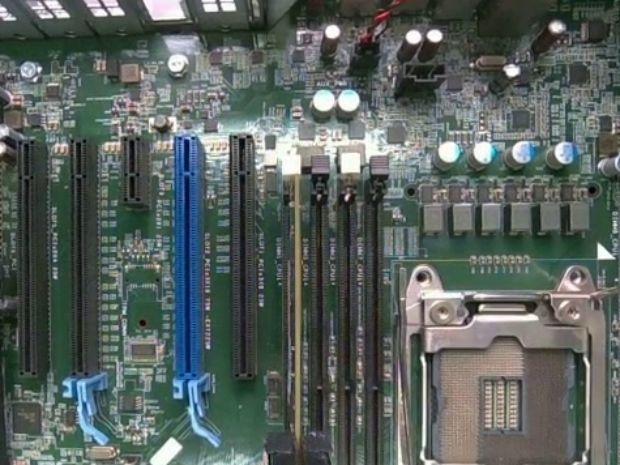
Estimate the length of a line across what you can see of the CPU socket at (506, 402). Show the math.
Real span: about 6.8 cm
Endpoints: (420, 404), (606, 401)
Span in pixels = sqrt((606 - 420)^2 + (404 - 401)^2) = 186 px
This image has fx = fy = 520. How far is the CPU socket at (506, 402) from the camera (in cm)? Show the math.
Depth = focal length * real span / span in pixels = 520 * 6.8 / 186 = 19.0 cm
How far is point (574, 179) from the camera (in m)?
0.189
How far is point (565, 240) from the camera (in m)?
0.189
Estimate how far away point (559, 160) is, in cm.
18.2
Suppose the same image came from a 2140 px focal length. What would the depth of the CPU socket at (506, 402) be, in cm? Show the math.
Depth = focal length * real span / span in pixels = 2140 * 6.8 / 186 = 78.2 cm
